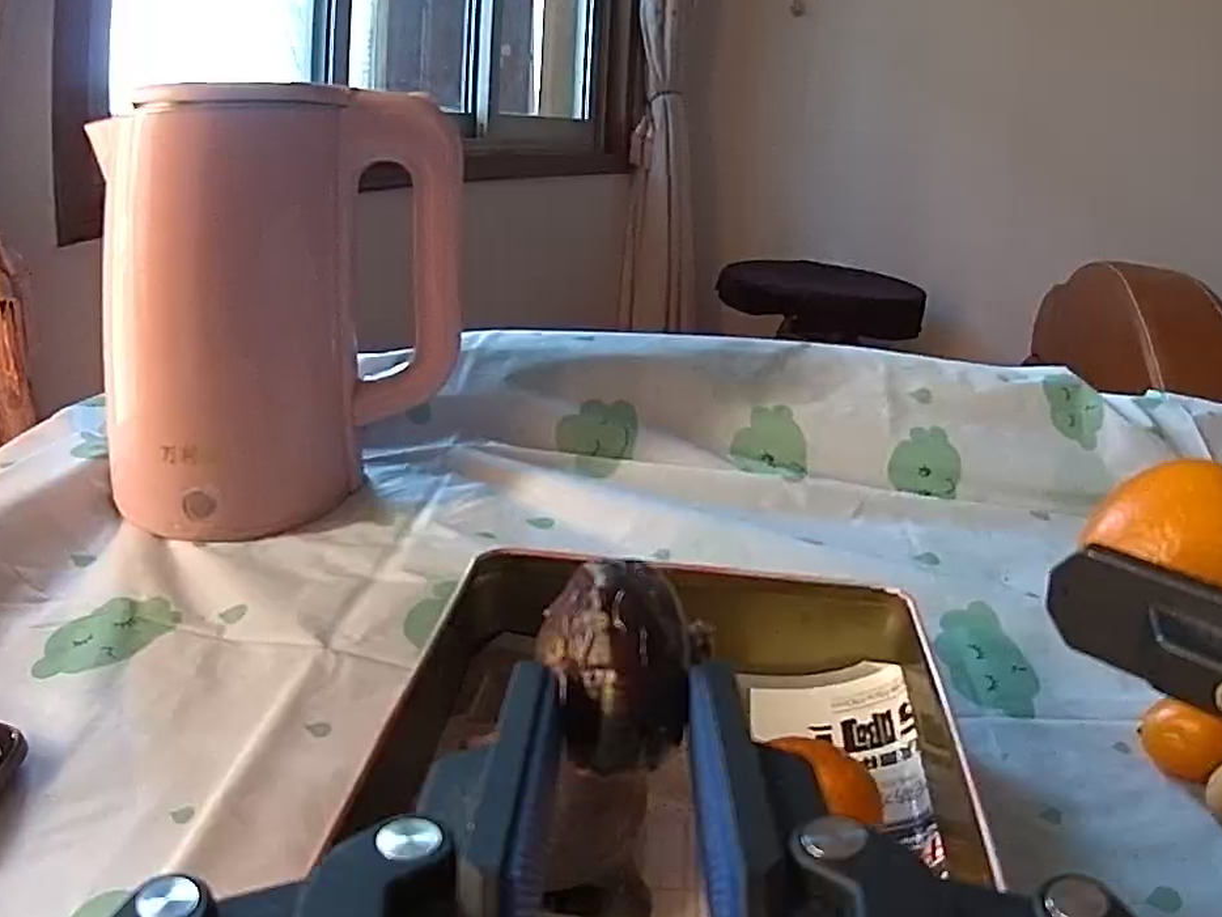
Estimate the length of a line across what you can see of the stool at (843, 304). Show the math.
Actual size ≈ 58.0 cm
Edges: (716, 290), (924, 313)
Apparent size = √((924 - 716)² + (313 - 290)²) = 209 px
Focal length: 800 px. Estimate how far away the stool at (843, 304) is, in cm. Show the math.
Distance = focal length · actual size / apparent size = 800 · 58.0 / 209 = 222.0 cm
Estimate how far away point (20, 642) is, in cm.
25.8
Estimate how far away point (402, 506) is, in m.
0.40
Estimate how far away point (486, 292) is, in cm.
181.2
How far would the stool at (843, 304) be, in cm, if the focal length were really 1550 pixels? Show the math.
Distance = focal length · actual size / apparent size = 1550 · 58.0 / 209 = 430.1 cm
